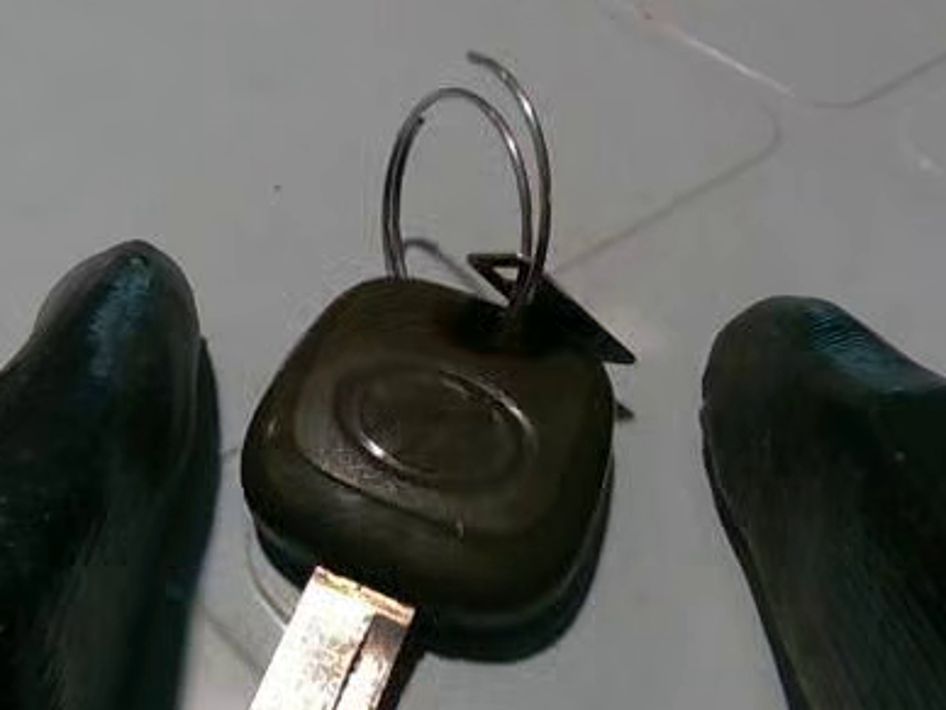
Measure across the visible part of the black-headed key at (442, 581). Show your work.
Real size ≈ 2.9 cm
Edge pixels: (275, 553), (566, 602)
Apparent size = sqrt((566 - 275)^2 + (602 - 553)^2) = 295 px
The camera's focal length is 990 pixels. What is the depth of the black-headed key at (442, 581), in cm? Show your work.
Depth = focal length * real size / apparent size = 990 * 2.9 / 295 = 9.7 cm
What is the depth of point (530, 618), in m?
0.096
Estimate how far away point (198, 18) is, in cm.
18.2
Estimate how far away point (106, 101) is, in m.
0.162
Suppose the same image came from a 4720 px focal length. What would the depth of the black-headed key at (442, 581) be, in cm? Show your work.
Depth = focal length * real size / apparent size = 4720 * 2.9 / 295 = 46.4 cm
